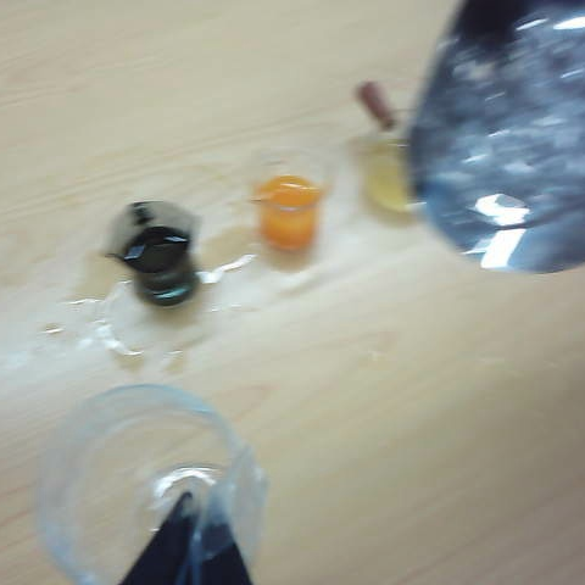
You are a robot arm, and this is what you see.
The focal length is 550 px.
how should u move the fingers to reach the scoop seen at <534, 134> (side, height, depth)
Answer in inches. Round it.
Right: 5 inches, then up: 1 inch, then forward: 7 inches
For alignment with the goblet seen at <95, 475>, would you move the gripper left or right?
Left
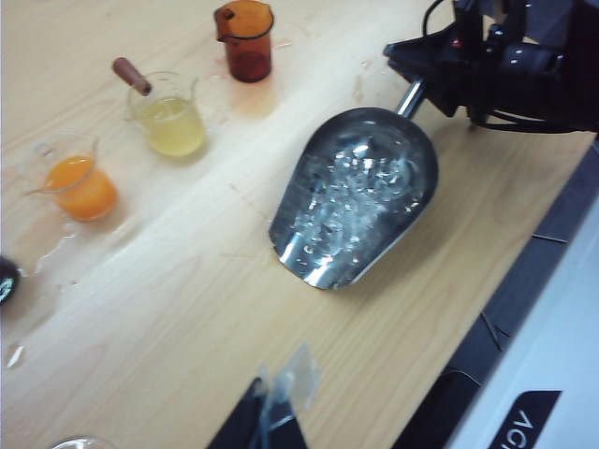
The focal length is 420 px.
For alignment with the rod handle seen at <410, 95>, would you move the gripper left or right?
Right
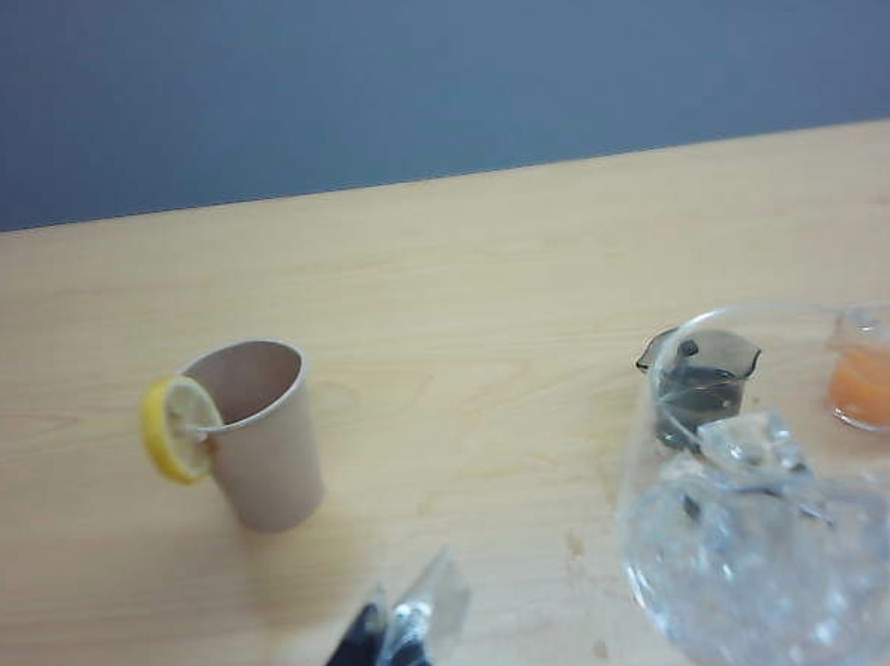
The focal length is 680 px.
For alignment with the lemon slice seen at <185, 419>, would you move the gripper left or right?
Left
